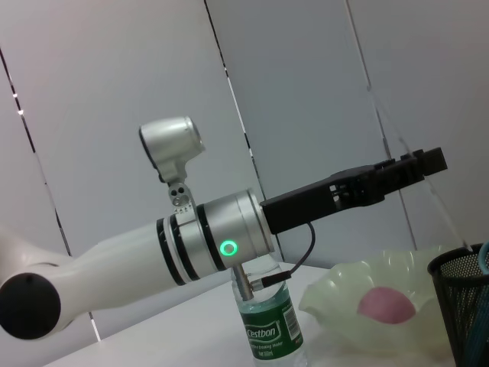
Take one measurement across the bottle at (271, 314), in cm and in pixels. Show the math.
Actual size ≈ 5.5 cm
Opposite edges: (244, 323), (293, 308)
Size in the image = √((293 - 244)² + (323 - 308)²) = 51 px
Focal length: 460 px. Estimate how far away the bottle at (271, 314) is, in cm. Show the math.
Distance = focal length · actual size / size in the image = 460 · 5.5 / 51 = 49.6 cm
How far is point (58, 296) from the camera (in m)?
0.370
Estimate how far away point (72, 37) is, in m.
0.833
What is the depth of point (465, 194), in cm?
54.9
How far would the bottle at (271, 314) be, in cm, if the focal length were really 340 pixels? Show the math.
Distance = focal length · actual size / size in the image = 340 · 5.5 / 51 = 36.7 cm
